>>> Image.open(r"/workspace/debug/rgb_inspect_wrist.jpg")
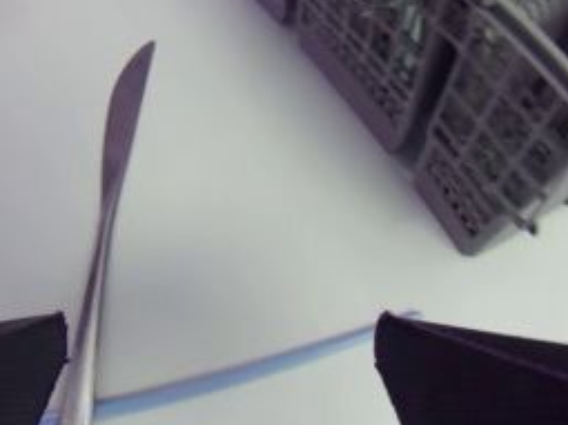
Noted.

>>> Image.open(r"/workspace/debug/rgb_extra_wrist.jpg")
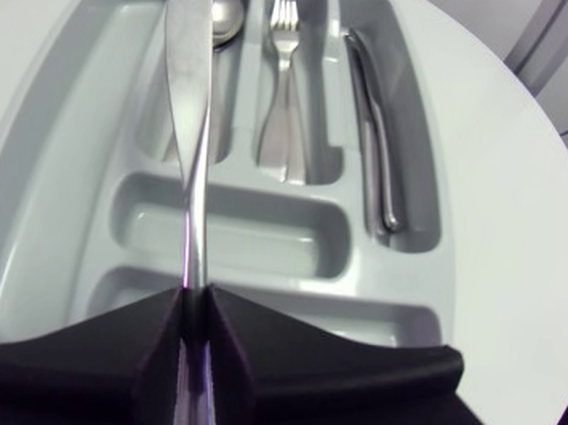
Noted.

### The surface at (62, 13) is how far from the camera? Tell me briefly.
It's roughly 21.2 cm from the lens.

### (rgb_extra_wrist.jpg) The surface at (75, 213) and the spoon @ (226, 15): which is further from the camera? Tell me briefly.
I think the spoon @ (226, 15).

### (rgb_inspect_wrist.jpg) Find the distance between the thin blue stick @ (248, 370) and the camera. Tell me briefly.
Approximately 19.7 cm.

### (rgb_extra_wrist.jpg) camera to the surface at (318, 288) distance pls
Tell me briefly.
I'd say 17.8 cm.

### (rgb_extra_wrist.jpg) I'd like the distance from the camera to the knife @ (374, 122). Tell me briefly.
Roughly 28.4 cm.

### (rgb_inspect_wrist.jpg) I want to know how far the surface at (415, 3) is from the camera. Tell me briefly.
The camera is 15.4 cm from the surface at (415, 3).

